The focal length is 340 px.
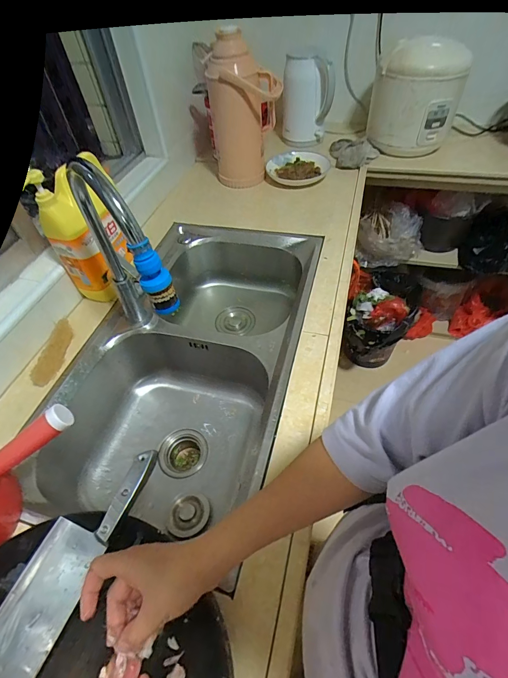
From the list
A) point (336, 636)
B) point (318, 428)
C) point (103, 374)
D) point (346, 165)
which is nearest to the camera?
point (336, 636)

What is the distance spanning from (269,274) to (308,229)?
166 mm

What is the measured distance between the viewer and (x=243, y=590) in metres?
0.427

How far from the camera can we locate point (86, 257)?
69.5 cm

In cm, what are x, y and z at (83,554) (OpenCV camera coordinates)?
(-21.1, 26.8, 42.6)

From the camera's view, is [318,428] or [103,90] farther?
[103,90]

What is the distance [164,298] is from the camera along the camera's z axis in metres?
0.495

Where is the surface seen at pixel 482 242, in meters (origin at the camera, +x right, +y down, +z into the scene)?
(0.870, -0.367, 1.305)

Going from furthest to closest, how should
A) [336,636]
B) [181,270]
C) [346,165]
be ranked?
1. [346,165]
2. [181,270]
3. [336,636]

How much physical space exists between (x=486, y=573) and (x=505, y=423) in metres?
0.074

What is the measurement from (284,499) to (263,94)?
40.51 inches

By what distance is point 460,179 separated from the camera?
3.392 ft

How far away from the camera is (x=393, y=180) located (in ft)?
3.671

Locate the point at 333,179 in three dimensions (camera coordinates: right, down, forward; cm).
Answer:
(25.4, -50.6, 108.9)

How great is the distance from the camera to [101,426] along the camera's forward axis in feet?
2.514

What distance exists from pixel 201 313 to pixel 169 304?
527mm

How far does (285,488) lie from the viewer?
322 millimetres

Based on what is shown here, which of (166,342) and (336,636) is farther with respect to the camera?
(166,342)

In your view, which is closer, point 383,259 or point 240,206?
point 240,206

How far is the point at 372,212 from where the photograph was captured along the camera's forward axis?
4.308 ft

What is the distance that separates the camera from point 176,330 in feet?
2.483

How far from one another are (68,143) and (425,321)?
1.538 meters

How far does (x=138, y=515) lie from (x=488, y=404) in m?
0.664
